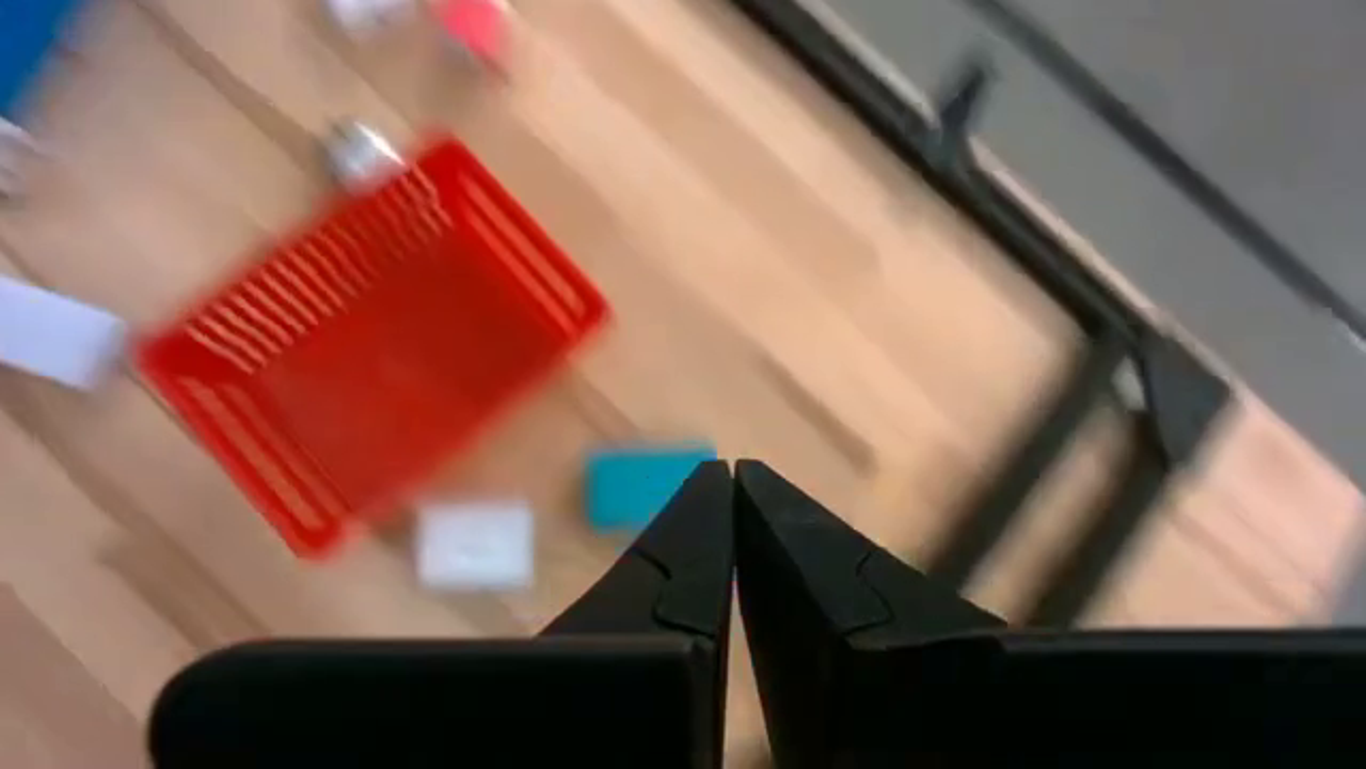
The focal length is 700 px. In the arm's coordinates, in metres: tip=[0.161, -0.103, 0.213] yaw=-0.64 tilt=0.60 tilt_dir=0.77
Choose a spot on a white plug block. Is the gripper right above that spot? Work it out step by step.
White plug block: at (58, 334)
Spot straight below the gripper: (648, 523)
Gap right in the image ≈ -0.261 m
Gap up in the image ≈ 0.079 m
Image right, in the arm's axes = (cos(yaw), sin(yaw)) = (cos(-0.64), sin(-0.64)) = (0.802, -0.597)
Image up, in the arm's axes = (-sin(yaw), cos(yaw)) = (0.597, 0.802)
Move = gap right × image right + gap up × image up = -0.261 × (0.802, -0.597) + 0.079 × (0.597, 0.802) = (-0.162, 0.219) m
New position = tip + move = (0.161, -0.103) + (-0.162, 0.219) = (-0.001, 0.116) m
Distance to move = √((-0.162)² + 0.219²) = 0.272 m
Lined up (within 0.02 m)? 0.272 ≥ 0.02, so no
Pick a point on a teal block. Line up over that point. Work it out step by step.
Teal block: at (637, 473)
Spot straight below the gripper: (648, 523)
Gap right in the image ≈ -0.007 m
Gap up in the image ≈ 0.024 m
Image right, in the arm's axes = (cos(yaw), sin(yaw)) = (cos(-0.64), sin(-0.64)) = (0.802, -0.597)
Image up, in the arm's axes = (-sin(yaw), cos(yaw)) = (0.597, 0.802)
Move = gap right × image right + gap up × image up = -0.007 × (0.802, -0.597) + 0.024 × (0.597, 0.802) = (0.009, 0.023) m
New position = tip + move = (0.161, -0.103) + (0.009, 0.023) = (0.170, -0.080) m
Distance to move = √(0.009² + 0.023²) = 0.025 m
Lined up before moving (within 0.02 m)? 0.025 ≥ 0.02, so no
